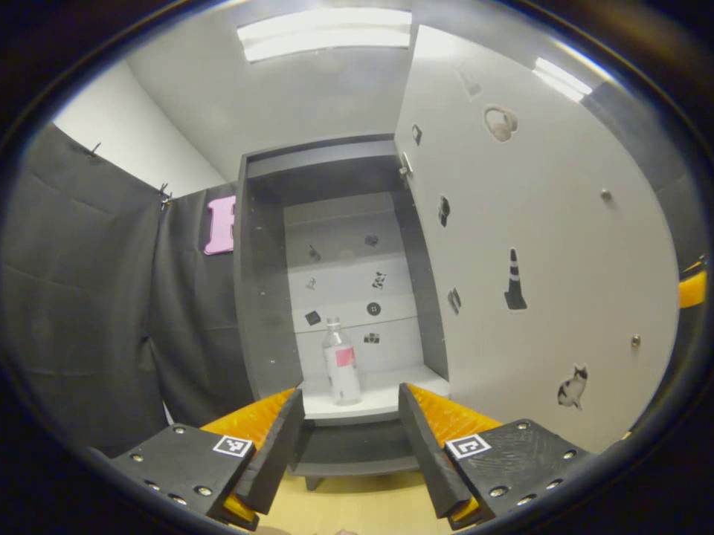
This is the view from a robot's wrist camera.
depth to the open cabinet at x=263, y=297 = 50.0 centimeters.
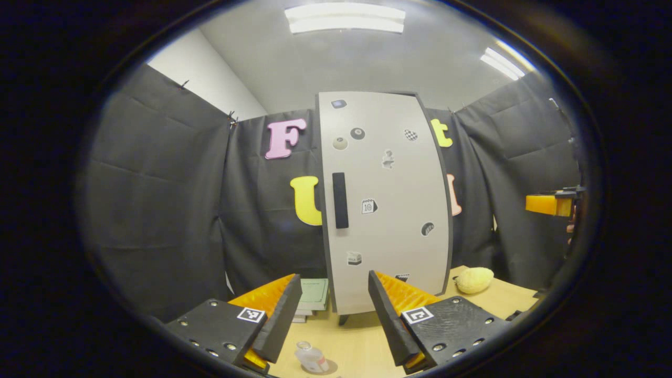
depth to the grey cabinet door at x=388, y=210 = 49.6 centimeters.
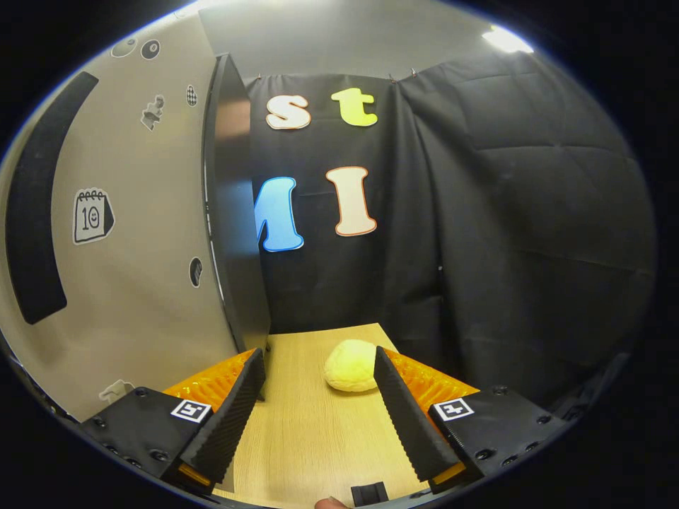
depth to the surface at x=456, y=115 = 63.2 centimeters.
